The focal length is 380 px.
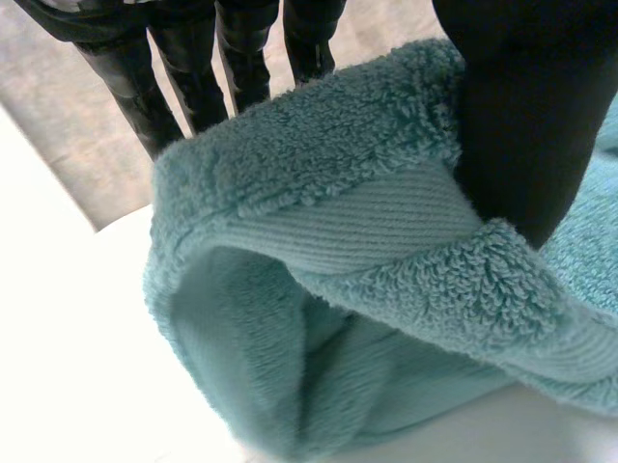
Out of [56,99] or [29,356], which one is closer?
[29,356]

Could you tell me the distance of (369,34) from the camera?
0.646 metres

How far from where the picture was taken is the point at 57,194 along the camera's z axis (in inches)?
24.96

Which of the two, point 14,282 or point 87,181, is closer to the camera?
point 14,282

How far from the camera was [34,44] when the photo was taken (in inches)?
23.05

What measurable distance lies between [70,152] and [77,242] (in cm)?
16.2

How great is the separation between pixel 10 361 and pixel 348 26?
0.655 meters

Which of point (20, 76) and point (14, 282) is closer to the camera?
point (14, 282)

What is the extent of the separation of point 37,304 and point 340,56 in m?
0.592

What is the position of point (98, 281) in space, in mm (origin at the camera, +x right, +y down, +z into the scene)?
(-260, 57, 462)

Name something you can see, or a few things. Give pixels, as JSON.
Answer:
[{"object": "towel", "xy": [339, 241]}]

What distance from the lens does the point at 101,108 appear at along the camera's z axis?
63.6 cm

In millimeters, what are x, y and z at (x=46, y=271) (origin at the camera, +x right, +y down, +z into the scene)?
(-374, 52, 534)

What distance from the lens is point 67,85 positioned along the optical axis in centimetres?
61.4

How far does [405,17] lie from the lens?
64.4cm

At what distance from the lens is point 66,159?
0.661 meters

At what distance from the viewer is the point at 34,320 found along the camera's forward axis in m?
0.435

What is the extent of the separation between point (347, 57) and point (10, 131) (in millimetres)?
560
